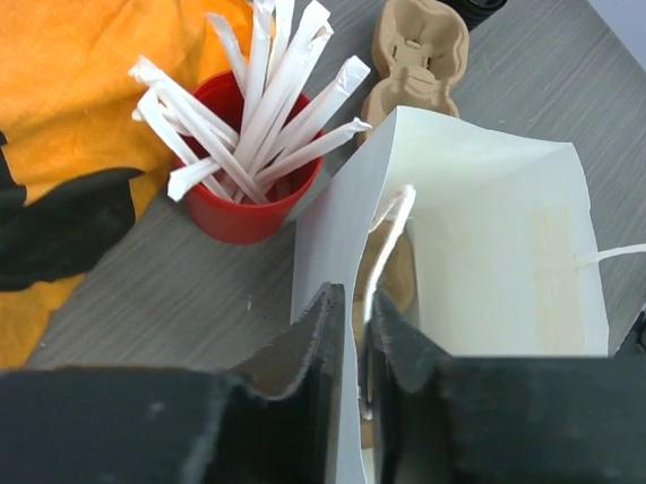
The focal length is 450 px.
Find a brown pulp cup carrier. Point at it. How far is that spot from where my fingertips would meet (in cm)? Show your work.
Where the fingertips would meet: at (353, 292), depth ≈ 14.9 cm
Brown pulp cup carrier: at (421, 42), depth ≈ 52.9 cm
Forward = object depth − fingertip depth = 52.9 − 14.9 = 38.0 cm
Right of the fingertips ≈ 7.3 cm
Down from the fingertips ≈ -25.2 cm
Distance = √(forward² + right² + down²) = √(38.0² + 7.3² + (-25.2)²) = 46.2 cm
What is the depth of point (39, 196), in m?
0.267
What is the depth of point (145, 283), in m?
0.415
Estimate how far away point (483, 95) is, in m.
0.579
